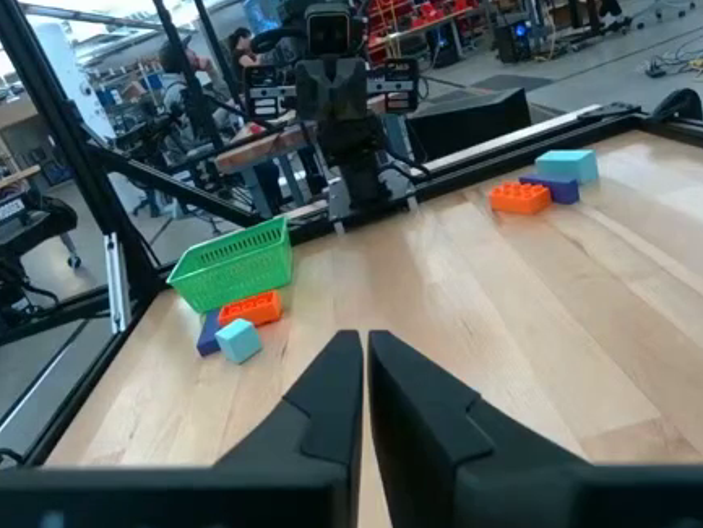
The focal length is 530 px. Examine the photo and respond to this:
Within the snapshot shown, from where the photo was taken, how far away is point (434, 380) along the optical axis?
3.11 inches

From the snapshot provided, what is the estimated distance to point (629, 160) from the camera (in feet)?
2.067

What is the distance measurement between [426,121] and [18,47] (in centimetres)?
227.8

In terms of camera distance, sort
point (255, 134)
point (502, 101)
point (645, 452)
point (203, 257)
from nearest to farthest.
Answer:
point (645, 452) → point (203, 257) → point (255, 134) → point (502, 101)

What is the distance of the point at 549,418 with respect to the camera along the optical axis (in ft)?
1.032

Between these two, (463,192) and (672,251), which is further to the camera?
(463,192)

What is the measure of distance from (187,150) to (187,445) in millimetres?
1944

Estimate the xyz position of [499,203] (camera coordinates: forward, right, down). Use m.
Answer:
(0.616, 0.169, -0.069)

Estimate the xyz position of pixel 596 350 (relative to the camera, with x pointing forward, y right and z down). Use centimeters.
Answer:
(35.6, 16.1, 5.7)

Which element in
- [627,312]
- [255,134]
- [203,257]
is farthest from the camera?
[255,134]

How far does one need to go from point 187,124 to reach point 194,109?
0.088 meters

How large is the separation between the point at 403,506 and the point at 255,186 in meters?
1.994

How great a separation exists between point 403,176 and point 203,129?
1579mm

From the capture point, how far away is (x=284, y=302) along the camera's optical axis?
0.589 meters

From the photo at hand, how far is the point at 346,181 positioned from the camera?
0.744 m

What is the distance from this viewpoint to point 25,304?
0.836m

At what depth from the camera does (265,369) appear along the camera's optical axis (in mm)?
471

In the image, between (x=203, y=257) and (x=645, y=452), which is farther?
(x=203, y=257)

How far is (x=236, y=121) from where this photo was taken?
219.7 cm

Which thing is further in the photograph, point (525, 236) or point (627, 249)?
point (525, 236)

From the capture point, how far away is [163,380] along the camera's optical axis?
0.516 m

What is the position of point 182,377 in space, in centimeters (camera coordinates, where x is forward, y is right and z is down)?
(50.9, -16.7, 11.2)

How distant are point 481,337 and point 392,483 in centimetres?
33.9
